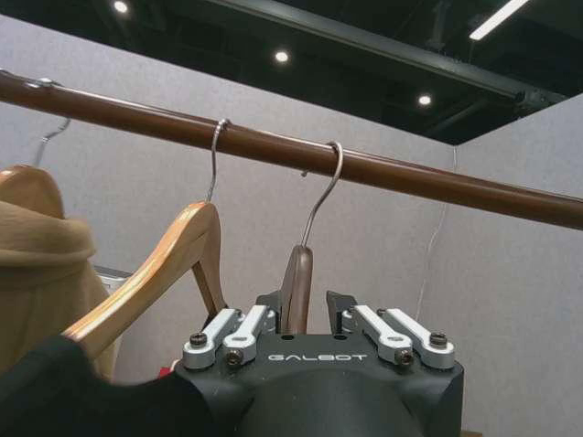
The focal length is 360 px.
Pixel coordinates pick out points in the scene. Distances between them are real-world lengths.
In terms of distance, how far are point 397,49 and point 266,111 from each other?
211.7 centimetres

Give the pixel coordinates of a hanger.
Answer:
(294,274)

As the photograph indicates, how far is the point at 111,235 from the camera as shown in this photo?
3.264ft

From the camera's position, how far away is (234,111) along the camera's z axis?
1.07m

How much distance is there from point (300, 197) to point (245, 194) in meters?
0.18

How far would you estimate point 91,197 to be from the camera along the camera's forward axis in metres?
1.01

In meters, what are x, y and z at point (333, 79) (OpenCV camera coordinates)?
(0.387, -1.284, 3.313)

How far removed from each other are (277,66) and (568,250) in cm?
283.7

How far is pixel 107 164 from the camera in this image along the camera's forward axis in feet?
3.35

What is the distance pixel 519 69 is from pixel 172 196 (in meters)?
3.09

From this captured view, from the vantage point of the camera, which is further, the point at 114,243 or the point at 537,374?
the point at 114,243

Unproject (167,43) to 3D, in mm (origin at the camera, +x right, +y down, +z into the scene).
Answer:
(-1057, -1500, 3032)

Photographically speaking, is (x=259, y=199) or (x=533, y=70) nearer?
(x=259, y=199)

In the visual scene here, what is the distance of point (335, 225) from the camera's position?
3.665 ft

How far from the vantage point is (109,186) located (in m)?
1.02

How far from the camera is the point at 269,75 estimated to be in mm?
3112

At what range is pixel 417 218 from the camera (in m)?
1.17
